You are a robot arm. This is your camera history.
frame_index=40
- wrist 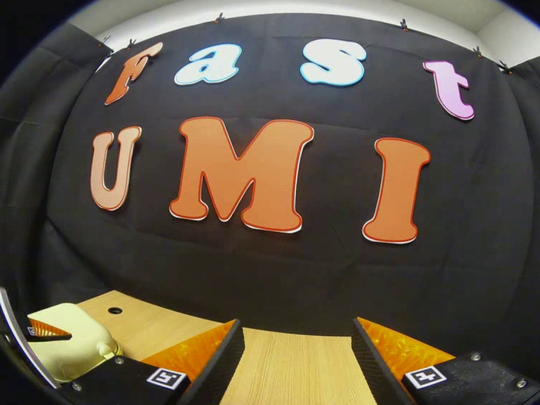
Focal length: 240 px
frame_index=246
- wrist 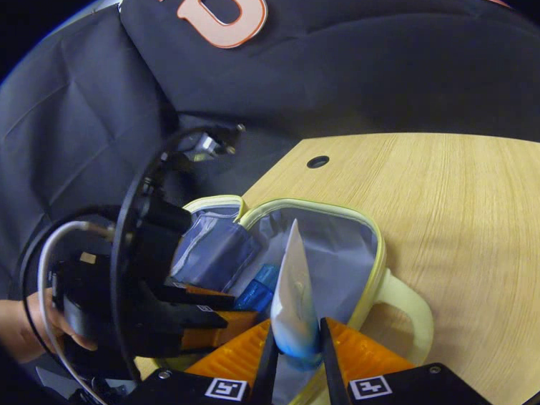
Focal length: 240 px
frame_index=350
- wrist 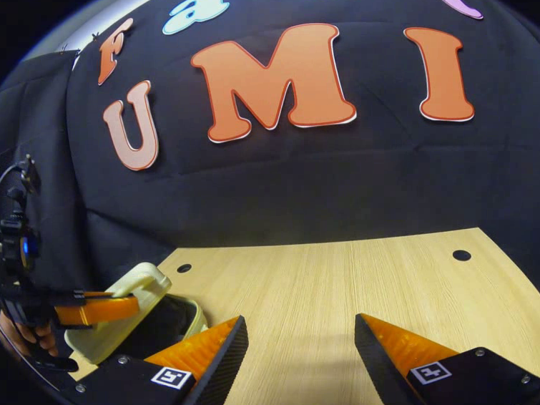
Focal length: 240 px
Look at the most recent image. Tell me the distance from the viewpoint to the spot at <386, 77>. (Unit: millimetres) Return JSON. {"result_mm": 383}
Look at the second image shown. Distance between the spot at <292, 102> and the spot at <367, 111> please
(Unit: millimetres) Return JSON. {"result_mm": 178}
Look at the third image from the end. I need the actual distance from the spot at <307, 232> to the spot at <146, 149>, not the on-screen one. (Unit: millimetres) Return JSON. {"result_mm": 532}
